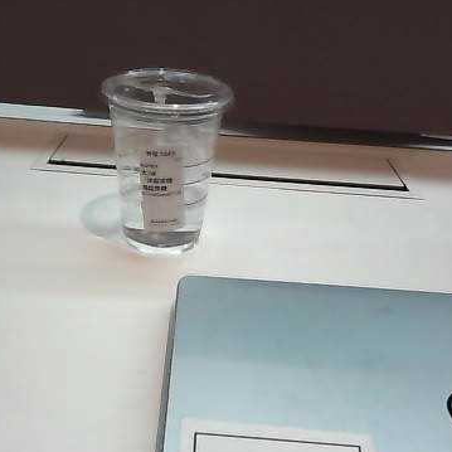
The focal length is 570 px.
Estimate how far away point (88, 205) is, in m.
0.521
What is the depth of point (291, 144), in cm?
69.5
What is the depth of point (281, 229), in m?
0.501
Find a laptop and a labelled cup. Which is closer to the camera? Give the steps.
Laptop: at (369, 369), depth ≈ 31.7 cm
Labelled cup: at (165, 160), depth ≈ 40.5 cm
Depths: 31.7 < 40.5
Closer to the camera: laptop
